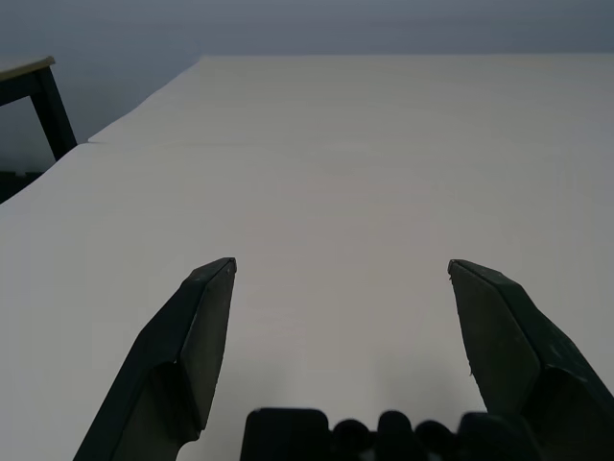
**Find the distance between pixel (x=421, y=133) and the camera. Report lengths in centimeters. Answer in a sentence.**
Pixel (x=421, y=133) appears at a camera distance of 42.9 cm.

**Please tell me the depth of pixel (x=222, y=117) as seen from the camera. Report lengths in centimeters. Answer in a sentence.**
Measured from the camera, pixel (x=222, y=117) is 48.9 cm away.

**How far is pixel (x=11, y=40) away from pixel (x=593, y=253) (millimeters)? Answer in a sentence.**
Between pixel (x=11, y=40) and pixel (x=593, y=253), the distance is 1428 mm.

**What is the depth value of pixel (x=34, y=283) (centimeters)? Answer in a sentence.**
In this image, the depth of pixel (x=34, y=283) is roughly 23.5 cm.

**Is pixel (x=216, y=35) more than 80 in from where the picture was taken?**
no

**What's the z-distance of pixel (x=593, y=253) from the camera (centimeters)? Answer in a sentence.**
Along the camera's viewing axis, pixel (x=593, y=253) is 24.7 cm out.

